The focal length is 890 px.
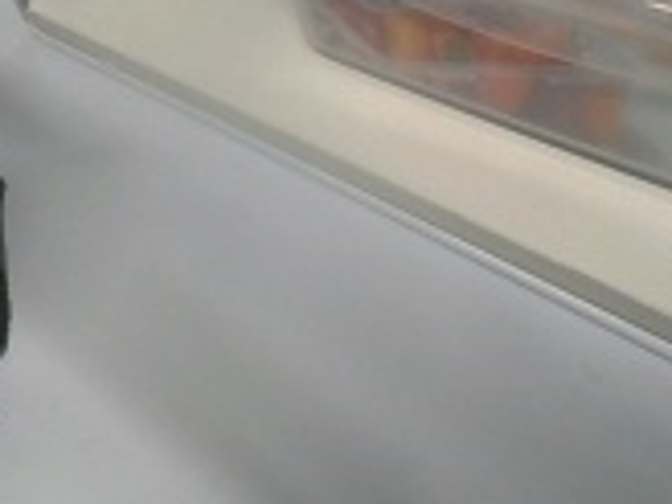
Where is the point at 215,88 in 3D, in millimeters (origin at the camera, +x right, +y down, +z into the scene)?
(-39, -53, 280)

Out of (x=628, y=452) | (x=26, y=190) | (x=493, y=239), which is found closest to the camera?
(x=628, y=452)

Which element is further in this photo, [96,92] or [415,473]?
[96,92]

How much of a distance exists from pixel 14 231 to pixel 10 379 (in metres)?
0.055

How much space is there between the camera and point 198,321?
0.239 metres

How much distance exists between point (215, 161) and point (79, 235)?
0.157 feet

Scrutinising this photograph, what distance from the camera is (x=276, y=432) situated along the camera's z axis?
21.5cm

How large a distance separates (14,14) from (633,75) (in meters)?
0.258

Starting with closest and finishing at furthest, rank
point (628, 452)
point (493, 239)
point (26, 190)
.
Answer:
point (628, 452) → point (493, 239) → point (26, 190)

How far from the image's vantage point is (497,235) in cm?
22.8

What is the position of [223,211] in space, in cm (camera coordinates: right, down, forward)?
(-3.4, -1.2, 26.4)

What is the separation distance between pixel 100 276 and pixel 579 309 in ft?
0.429

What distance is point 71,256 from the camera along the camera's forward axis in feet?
0.856

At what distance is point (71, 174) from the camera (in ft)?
0.935

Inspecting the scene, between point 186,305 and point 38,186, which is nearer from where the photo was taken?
point 186,305

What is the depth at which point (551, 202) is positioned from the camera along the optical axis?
0.230m

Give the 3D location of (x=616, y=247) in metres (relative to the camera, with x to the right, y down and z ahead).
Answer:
(0.066, -0.001, 0.218)

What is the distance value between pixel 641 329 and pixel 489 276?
0.128 ft

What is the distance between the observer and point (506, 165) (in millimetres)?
240

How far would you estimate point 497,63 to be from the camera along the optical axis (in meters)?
0.227

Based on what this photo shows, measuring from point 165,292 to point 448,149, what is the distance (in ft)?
0.288

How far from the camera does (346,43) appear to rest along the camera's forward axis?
0.265 meters

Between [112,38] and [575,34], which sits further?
[112,38]
